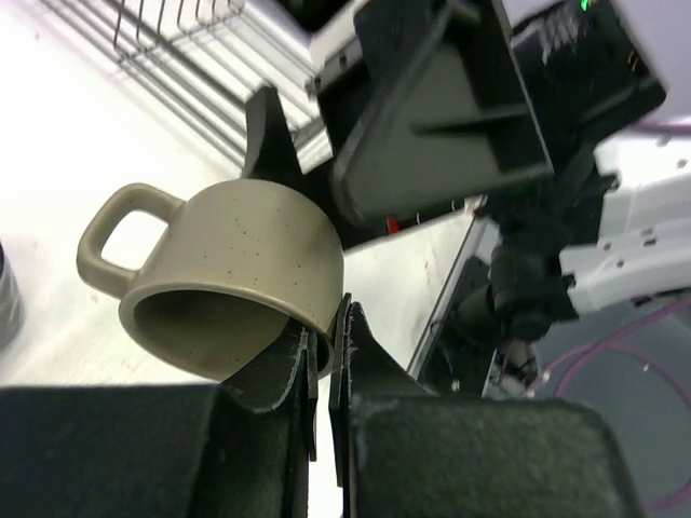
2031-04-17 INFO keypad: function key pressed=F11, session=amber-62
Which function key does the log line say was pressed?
F11
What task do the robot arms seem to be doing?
They seem to be holding and moving a mug near a wire rack.
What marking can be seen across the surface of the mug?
Small dark speckles
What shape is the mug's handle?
The handle is a rounded loop, like a letter D.
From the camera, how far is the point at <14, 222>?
338 mm.
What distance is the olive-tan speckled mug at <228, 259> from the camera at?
112 mm.
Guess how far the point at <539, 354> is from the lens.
533 mm.
